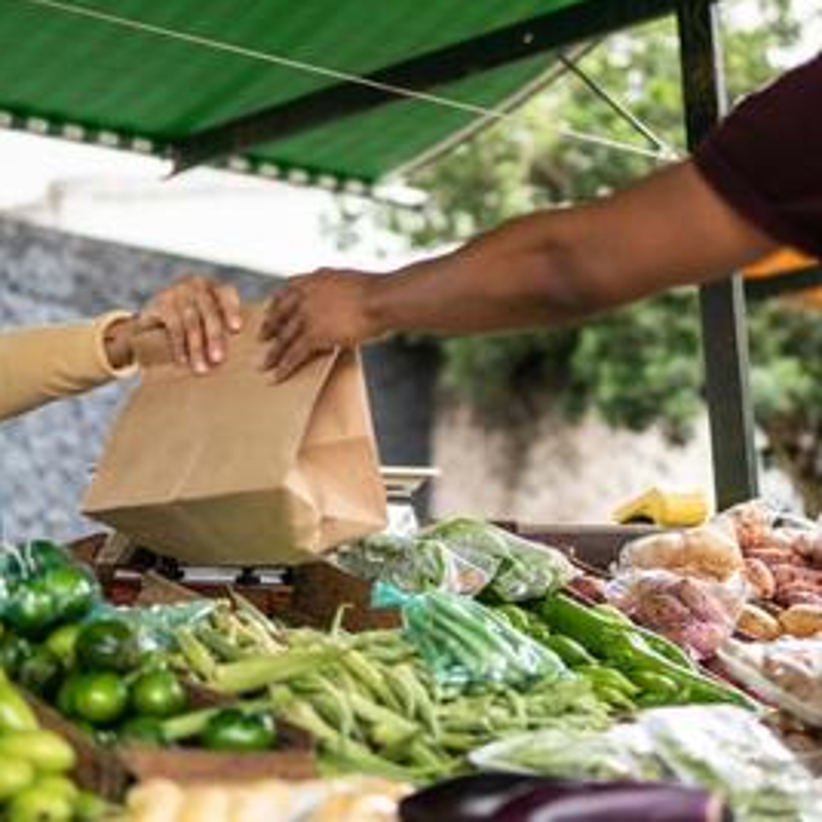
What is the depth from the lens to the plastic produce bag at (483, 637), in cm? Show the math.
Edge pixels: (378, 582), (531, 688)
Physical span across the view: about 36.4 cm
Span in pixels = sqrt((531 - 378)^2 + (688 - 582)^2) = 186 px
Focal length: about 1750 px
Depth = focal length * physical span / span in pixels = 1750 * 36.4 / 186 = 342.5 cm
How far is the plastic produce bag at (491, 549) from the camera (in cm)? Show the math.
Edge pixels: (418, 534), (559, 590)
Physical span across the view: about 37.9 cm
Span in pixels = sqrt((559 - 418)^2 + (590 - 534)^2) = 152 px
Depth = focal length * physical span / span in pixels = 1750 * 37.9 / 152 = 436.3 cm
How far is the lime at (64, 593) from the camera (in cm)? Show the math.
Edge pixels: (37, 584), (96, 584)
Physical span across the view: about 9.8 cm
Span in pixels = 96 - 37 = 59 px
Depth = focal length * physical span / span in pixels = 1750 * 9.8 / 59 = 290.7 cm
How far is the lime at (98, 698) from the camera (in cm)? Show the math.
Edge pixels: (58, 696), (129, 696)
Physical span across the view: about 10.9 cm
Span in pixels = 129 - 58 = 71 px
Depth = focal length * physical span / span in pixels = 1750 * 10.9 / 71 = 268.7 cm
